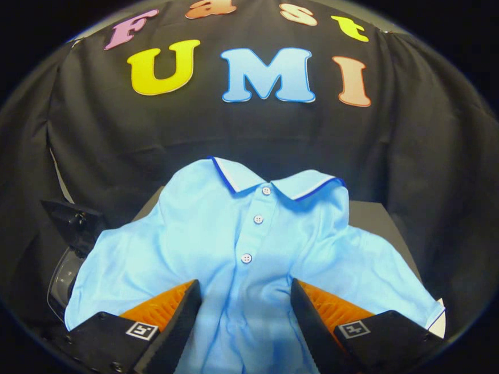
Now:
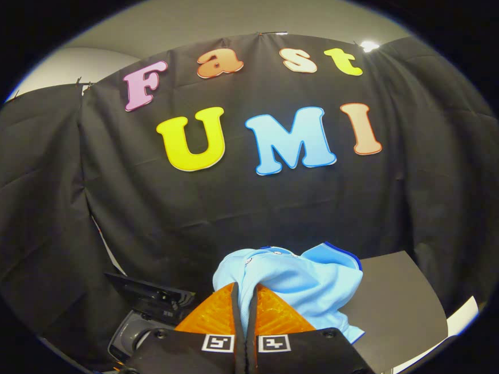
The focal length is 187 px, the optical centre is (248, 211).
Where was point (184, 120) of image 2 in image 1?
[157, 50]
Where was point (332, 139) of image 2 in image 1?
[315, 81]
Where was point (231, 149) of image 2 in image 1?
[199, 76]
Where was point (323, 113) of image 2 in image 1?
[310, 55]
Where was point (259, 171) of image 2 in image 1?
[226, 98]
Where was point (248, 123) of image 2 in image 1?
[224, 54]
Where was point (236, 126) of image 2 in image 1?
[210, 57]
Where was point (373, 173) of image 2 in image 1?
[356, 125]
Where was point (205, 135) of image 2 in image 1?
[175, 63]
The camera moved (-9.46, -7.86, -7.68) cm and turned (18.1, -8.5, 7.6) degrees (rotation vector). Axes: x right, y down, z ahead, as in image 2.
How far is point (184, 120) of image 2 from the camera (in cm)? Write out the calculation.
In image 1: (157, 50)
Lens distortion: too large to triangulate
Estimated depth: about 75.1 cm
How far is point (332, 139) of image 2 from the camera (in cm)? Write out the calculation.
In image 1: (315, 81)
Lens distortion: too large to triangulate
Estimated depth: about 73.0 cm
